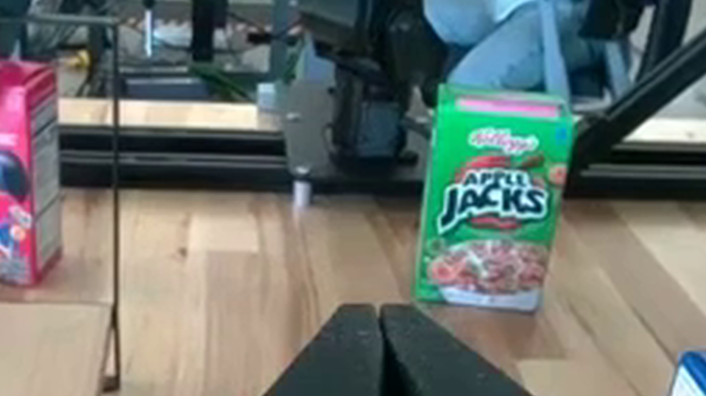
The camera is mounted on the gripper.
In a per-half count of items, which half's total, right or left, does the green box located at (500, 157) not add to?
left
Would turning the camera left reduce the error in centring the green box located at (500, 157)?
no
